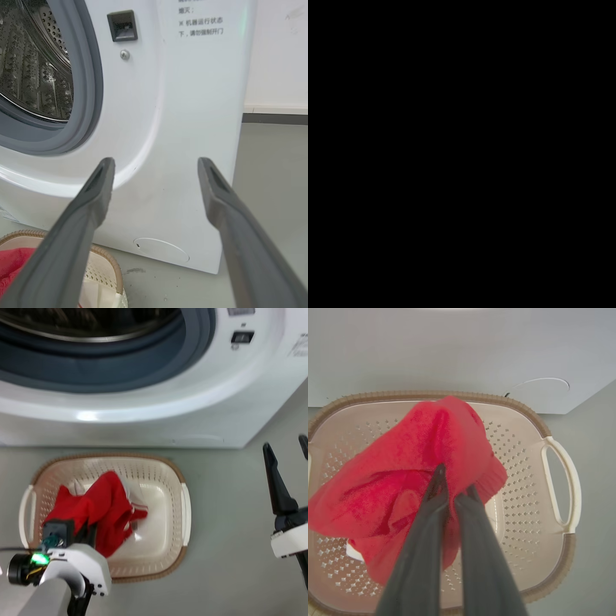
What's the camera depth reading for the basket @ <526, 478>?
33 cm
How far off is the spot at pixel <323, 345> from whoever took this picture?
23 cm
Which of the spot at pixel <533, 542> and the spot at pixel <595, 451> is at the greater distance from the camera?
the spot at pixel <595, 451>
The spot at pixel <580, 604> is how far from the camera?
37 cm
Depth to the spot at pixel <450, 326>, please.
22 cm
